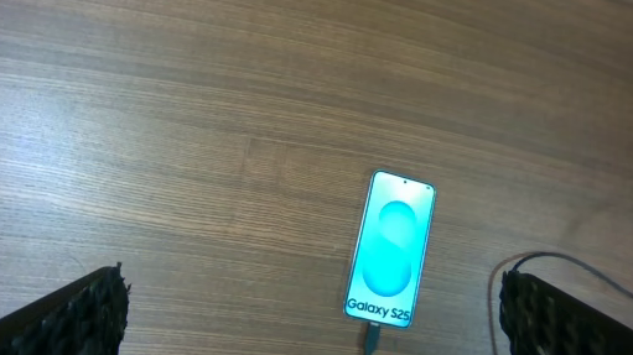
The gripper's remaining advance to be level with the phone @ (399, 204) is 27.5 cm.
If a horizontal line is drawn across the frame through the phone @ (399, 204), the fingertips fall below it.
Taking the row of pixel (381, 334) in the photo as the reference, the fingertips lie above it.
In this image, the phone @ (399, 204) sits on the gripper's right.
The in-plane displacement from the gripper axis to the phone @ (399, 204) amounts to 8.0 cm right and 16.1 cm down.
